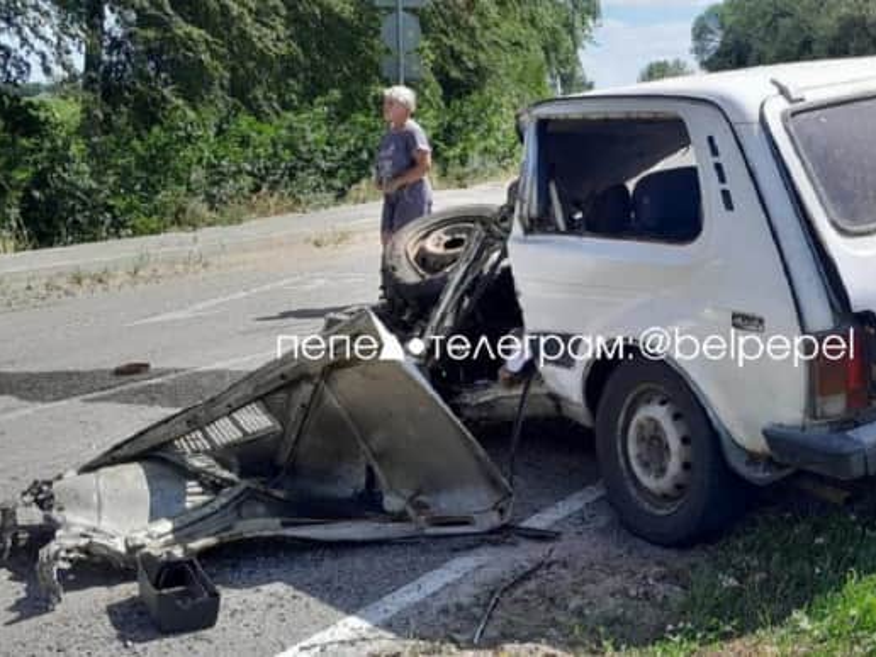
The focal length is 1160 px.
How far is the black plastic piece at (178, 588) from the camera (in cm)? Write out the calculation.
Endpoints: (139, 593), (221, 594)
True size ≈ 29.6 cm
Apparent size = √((221 - 139)² + (594 - 593)²) = 82 px
Depth = focal length × true size / apparent size = 1160 × 29.6 / 82 = 418.7 cm
